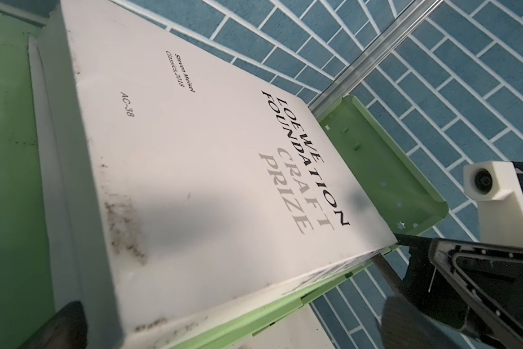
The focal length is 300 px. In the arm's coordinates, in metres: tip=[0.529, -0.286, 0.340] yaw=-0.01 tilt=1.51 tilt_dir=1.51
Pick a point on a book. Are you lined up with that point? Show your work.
Book: pixel (211, 161)
Going straight down, the gripper lands at: (199, 336)
Offset right in the picture ≈ -0.007 m (measured in the arm's xy plane; from this camera angle, the point appears right of the landing spot)
Offset up in the picture ≈ 0.077 m
Picture right, in the arm's axes = (cos(yaw), sin(yaw)) = (cos(-0.01), sin(-0.01)) = (1.000, -0.010)
Picture up, in the arm's axes = (-sin(yaw), cos(yaw)) = (0.010, 1.000)
Move = offset right · picture right + offset up · picture up = -0.007 · (1.000, -0.010) + 0.077 · (0.010, 1.000) = (-0.006, 0.077) m
Goal = tip + move = (0.529, -0.286) + (-0.006, 0.077) = (0.523, -0.209) m
Distance to move = √((-0.006)² + 0.077²) = 0.077 m
Lined up (within 0.02 m)? 0.077 ≥ 0.02, so no
